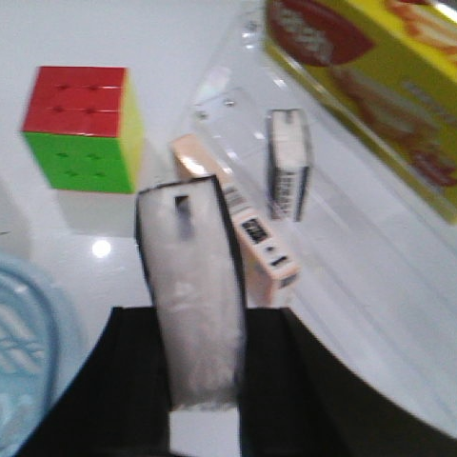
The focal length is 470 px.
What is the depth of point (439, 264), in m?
0.440
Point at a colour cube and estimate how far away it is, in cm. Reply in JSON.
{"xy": [83, 128], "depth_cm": 41.3}
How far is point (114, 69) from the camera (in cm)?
44.6
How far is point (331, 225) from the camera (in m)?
0.463
